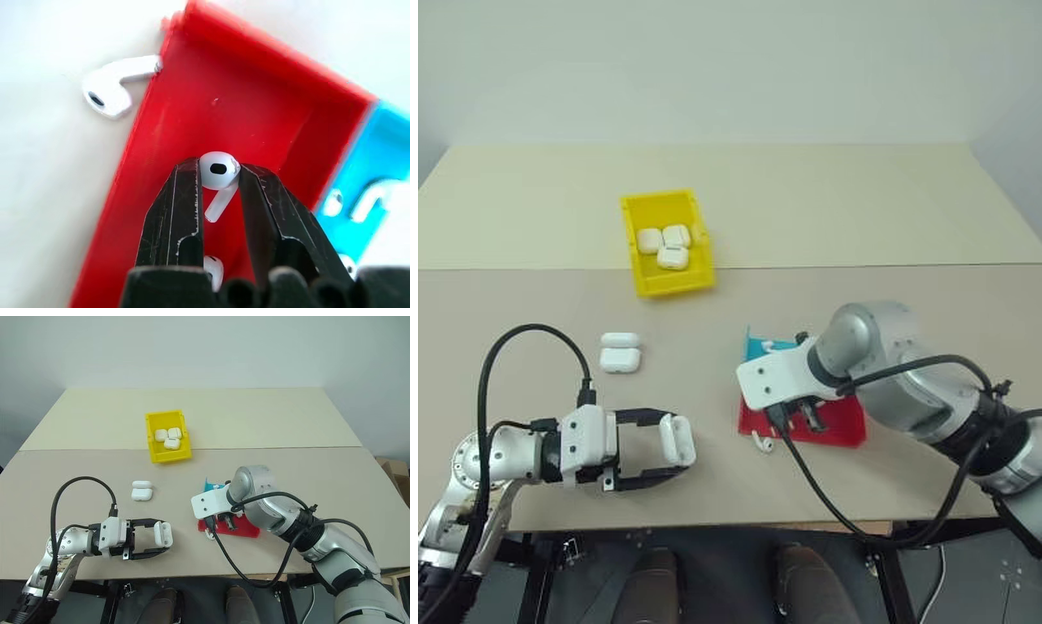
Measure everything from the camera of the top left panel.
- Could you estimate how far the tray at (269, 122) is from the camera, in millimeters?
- 112 millimeters
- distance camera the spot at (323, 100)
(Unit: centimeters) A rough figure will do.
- 10 centimeters
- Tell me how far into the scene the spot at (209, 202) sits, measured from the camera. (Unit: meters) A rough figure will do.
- 0.12 meters
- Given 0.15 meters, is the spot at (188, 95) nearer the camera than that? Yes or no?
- yes
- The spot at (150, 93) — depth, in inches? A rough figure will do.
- 4 inches
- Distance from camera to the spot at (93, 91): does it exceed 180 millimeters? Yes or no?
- no
